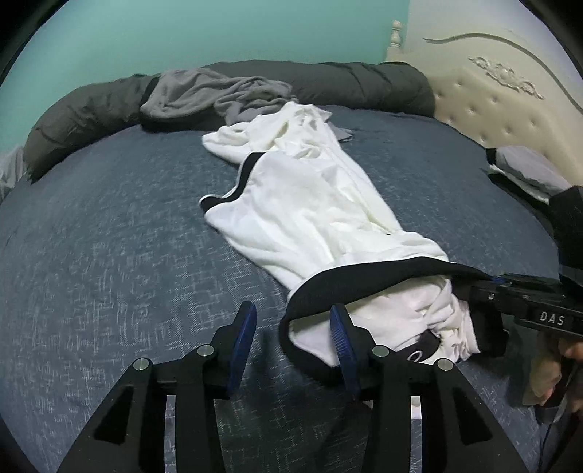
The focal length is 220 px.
Distance of the point at [306, 82] from the lens? No need to be exact.
=> Around 64 cm.
please estimate depth for the point at [463, 348]
No need to be exact.
=> That's 13 cm.
Locate the blue bed with one point.
=> [109, 237]
Give the pixel coordinates of a dark rolled duvet.
=> [364, 84]
